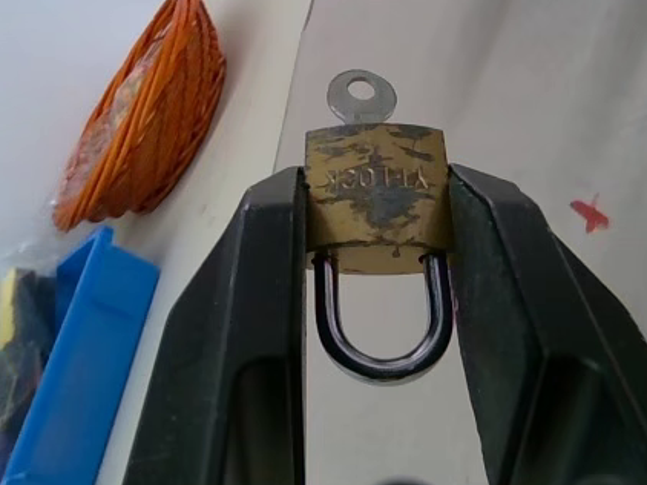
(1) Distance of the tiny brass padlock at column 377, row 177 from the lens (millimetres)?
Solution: 90 millimetres
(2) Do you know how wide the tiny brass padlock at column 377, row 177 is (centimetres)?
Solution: 2 centimetres
